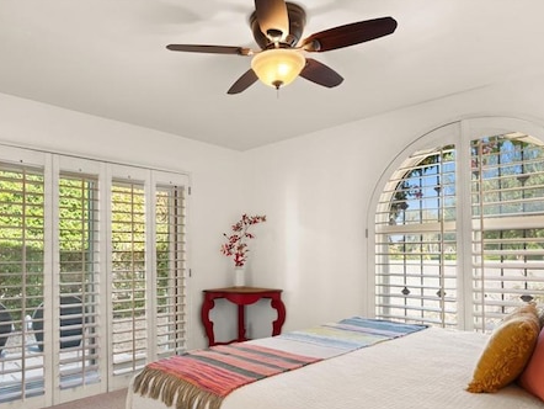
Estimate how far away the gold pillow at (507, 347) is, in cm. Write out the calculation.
Edge pixels: (532, 302), (486, 393)
True size ≈ 35.1 cm
Size in the image = √((532 − 486)² + (393 − 302)²) = 102 px
Focal length ≈ 410 px
Distance from the camera = focal length × true size / size in the image = 410 × 35.1 / 102 = 141.1 cm
